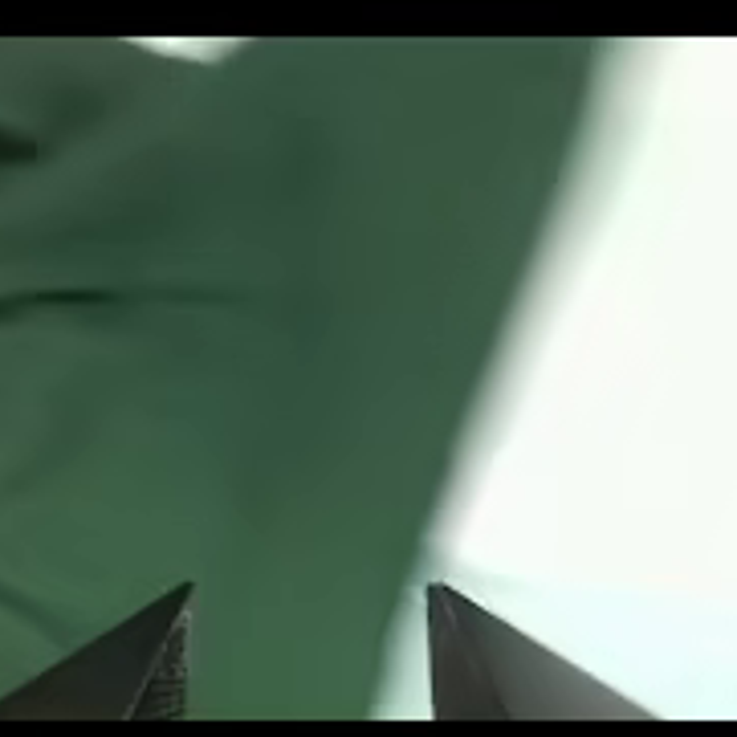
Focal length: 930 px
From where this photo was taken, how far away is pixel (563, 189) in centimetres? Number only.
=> 30.1
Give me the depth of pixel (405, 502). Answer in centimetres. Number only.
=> 35.8
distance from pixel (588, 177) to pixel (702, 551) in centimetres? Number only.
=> 13.0
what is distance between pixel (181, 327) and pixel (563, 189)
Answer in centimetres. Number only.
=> 14.8
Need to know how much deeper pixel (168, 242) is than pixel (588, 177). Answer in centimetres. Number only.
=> 4.8
